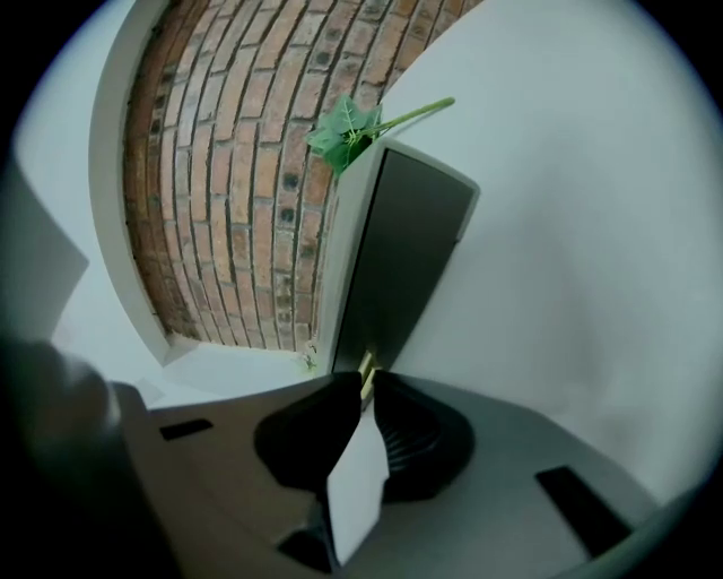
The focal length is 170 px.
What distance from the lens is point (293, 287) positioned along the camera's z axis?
465 mm

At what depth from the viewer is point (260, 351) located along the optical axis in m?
0.578

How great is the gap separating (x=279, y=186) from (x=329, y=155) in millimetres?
152

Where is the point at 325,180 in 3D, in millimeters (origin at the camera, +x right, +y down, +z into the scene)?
(-91, -237, 333)

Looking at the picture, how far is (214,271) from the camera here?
388 millimetres

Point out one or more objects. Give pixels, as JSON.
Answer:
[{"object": "handle", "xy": [365, 368]}, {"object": "box", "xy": [406, 249]}]

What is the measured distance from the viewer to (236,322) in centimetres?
49.5

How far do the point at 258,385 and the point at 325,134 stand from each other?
2.357 ft

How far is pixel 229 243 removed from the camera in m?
0.360

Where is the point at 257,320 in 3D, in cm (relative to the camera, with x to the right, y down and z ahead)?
(-36.7, 10.9, 50.5)

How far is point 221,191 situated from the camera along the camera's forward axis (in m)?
0.291

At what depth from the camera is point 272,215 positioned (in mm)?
351

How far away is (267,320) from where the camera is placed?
20.16 inches

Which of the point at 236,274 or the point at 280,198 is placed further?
the point at 236,274

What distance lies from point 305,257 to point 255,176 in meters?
0.224

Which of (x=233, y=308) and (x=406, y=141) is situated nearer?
(x=406, y=141)

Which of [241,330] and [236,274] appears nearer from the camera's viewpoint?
[236,274]

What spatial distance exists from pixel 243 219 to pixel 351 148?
0.300 m
